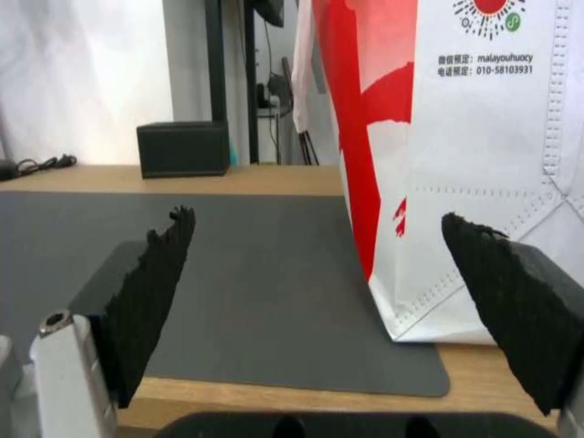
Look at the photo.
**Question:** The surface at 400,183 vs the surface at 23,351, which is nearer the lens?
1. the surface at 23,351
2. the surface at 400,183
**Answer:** 2

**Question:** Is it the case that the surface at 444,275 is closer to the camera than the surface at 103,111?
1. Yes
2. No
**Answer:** 1

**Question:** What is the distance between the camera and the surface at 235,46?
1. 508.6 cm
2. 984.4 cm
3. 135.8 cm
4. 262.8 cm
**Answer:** 3

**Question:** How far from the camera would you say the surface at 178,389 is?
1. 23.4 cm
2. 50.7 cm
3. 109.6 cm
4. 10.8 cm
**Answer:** 1

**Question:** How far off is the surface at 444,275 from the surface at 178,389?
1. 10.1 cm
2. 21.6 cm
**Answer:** 2

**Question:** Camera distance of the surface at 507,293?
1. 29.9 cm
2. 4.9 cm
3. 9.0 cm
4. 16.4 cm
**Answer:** 3

